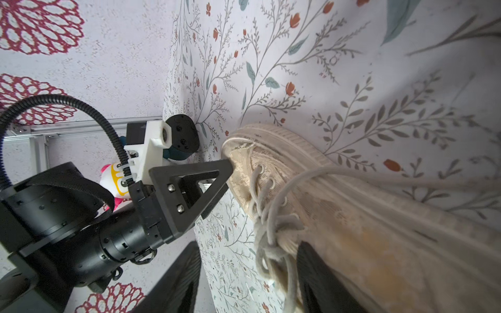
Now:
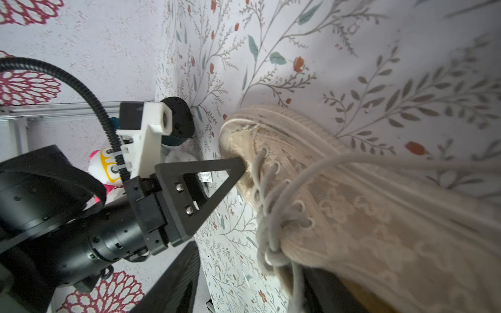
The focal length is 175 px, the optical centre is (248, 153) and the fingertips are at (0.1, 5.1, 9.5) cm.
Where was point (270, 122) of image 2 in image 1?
[264, 142]
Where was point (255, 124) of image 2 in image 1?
[251, 143]
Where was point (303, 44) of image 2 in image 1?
[293, 71]
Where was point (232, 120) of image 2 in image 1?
[232, 138]
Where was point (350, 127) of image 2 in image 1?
[336, 145]
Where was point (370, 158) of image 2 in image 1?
[353, 173]
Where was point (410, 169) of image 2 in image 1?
[388, 184]
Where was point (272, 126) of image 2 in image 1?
[266, 145]
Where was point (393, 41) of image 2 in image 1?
[367, 72]
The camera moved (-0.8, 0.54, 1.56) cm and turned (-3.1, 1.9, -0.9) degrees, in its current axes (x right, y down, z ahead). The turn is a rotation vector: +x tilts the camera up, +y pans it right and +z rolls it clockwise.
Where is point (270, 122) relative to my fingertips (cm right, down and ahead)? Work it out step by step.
In image 1: (264, 142)
Lens distortion: small, but non-square pixels can throw off triangulation
Depth by eye ≈ 14.5 cm
Right of the camera ≈ 1.8 cm
Down from the camera ≈ -2.3 cm
From the fingertips = (right, down, depth) − fingertips = (1.8, -2.3, 14.5) − (0.1, 5.1, 9.5) = (1.7, -7.4, 5.0) cm
Between the fingers? no
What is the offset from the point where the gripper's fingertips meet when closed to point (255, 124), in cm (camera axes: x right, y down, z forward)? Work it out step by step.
In image 1: (251, 143)
Lens distortion: small, but non-square pixels can throw off triangulation
Depth by eye ≈ 15.0 cm
Right of the camera ≈ 0.6 cm
Down from the camera ≈ -2.3 cm
From the fingertips = (right, down, depth) − fingertips = (0.6, -2.3, 15.0) − (0.1, 5.1, 9.5) = (0.5, -7.4, 5.5) cm
Between the fingers? no
